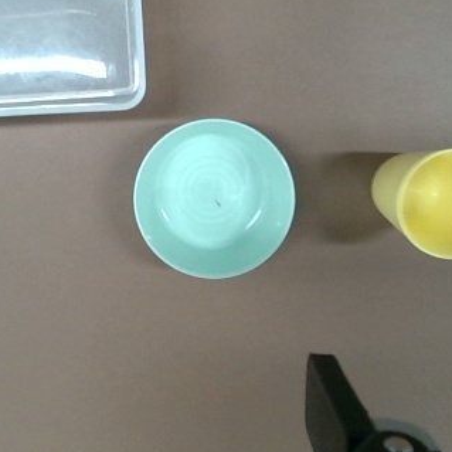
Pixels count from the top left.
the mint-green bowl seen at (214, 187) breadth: 12.2 centimetres
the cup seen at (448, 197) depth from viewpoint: 42.7 centimetres
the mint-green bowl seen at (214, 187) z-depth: 44.7 centimetres
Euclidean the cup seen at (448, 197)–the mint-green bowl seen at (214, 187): 18.3 centimetres
